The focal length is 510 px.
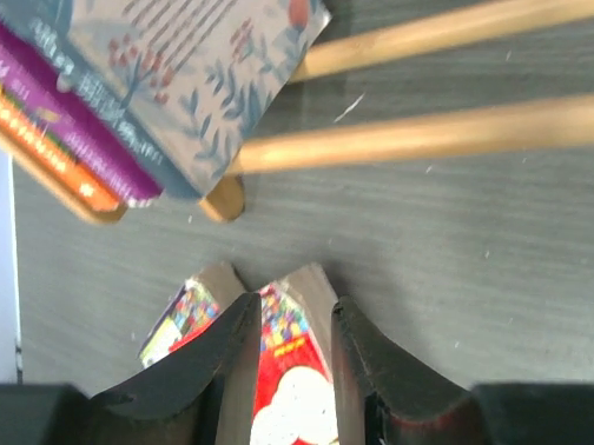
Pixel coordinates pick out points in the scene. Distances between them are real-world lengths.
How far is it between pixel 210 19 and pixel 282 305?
0.14 metres

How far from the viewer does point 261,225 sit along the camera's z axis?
13.78 inches

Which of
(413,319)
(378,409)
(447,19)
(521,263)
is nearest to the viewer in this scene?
(378,409)

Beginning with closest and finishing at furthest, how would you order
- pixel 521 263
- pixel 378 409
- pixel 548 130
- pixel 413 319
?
1. pixel 378 409
2. pixel 548 130
3. pixel 521 263
4. pixel 413 319

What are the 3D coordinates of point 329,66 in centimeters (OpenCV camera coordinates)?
(1.7, -7.9, 26.1)

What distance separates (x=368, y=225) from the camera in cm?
29.9

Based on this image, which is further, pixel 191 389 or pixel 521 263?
pixel 521 263

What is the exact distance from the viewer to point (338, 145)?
201 millimetres

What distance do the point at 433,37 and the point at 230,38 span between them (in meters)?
0.09

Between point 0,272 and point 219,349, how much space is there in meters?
0.62

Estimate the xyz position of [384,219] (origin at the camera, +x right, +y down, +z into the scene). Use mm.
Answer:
(51, -1, 293)

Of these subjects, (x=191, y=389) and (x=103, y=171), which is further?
(x=103, y=171)

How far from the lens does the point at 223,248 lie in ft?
1.23

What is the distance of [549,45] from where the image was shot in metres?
0.23

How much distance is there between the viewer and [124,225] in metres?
0.45

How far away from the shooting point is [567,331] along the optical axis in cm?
23.9

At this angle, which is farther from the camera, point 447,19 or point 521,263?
point 521,263

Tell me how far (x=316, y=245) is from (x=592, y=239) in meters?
0.15

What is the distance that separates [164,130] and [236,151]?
3.9 centimetres

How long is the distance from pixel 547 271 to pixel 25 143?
0.832ft

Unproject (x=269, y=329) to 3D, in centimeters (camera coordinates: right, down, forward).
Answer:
(-1.6, 6.1, 28.9)

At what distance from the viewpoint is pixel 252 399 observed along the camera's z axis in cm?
12.4

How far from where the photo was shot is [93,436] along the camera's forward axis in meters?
0.04
